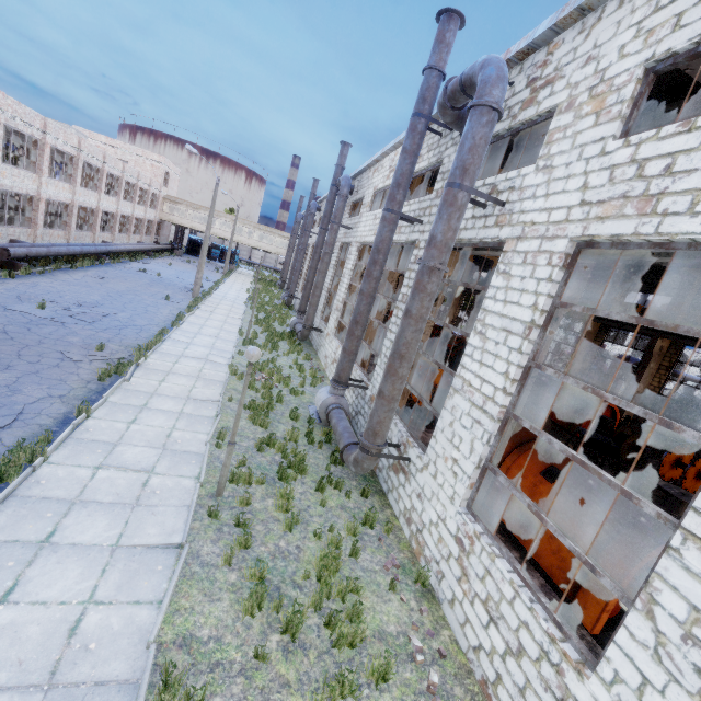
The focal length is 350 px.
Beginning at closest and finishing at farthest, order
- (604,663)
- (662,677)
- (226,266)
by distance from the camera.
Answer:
(662,677), (604,663), (226,266)

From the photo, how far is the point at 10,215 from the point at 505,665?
46.7m

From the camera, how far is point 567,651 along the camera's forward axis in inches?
172

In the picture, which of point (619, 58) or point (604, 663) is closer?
point (604, 663)

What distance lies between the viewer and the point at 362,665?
5223mm

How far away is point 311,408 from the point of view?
13.5 meters

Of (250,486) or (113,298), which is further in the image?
(113,298)

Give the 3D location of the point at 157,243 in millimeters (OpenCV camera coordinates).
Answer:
(-26372, -14568, 47812)

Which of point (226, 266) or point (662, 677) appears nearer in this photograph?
point (662, 677)

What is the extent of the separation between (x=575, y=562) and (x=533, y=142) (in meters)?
11.0

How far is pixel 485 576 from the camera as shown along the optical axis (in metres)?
5.78

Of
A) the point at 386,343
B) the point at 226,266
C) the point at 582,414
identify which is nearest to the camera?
the point at 386,343

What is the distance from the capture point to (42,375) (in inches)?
404

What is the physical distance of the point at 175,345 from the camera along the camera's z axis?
15.9 m

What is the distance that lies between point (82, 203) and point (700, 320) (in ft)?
143

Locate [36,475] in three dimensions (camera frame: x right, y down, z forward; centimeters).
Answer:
(-607, 243, 678)

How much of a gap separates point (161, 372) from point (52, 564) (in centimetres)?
816

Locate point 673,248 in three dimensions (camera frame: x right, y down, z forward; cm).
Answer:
(401, -127, 436)

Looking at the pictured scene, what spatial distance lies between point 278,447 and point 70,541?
16.1ft

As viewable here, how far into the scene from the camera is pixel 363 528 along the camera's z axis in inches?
316

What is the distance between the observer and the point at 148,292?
24141 millimetres

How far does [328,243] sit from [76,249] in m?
19.4

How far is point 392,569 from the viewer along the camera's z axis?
23.5ft
